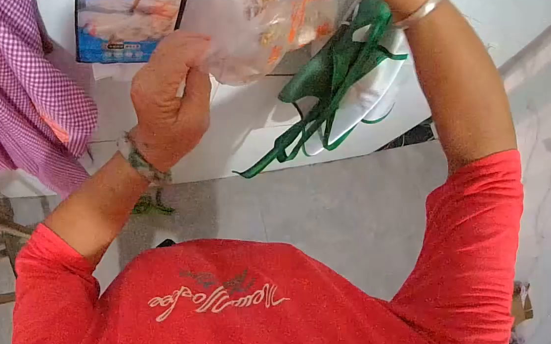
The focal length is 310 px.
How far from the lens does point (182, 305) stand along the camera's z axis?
0.261m

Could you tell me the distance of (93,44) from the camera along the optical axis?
0.293m

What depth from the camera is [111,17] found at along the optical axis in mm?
270

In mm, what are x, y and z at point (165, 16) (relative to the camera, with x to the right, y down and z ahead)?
(-121, -176, 297)

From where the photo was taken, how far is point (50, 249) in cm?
24.2

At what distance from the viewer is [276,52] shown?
340mm

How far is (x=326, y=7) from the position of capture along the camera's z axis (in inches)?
14.17

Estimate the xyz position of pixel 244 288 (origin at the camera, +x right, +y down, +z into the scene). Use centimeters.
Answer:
(-2.9, 12.5, 30.9)

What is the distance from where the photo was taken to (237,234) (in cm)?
140.0

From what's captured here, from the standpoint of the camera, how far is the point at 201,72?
240mm

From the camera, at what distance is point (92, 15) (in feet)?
0.842

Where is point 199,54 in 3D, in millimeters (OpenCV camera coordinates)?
(-58, -92, 221)
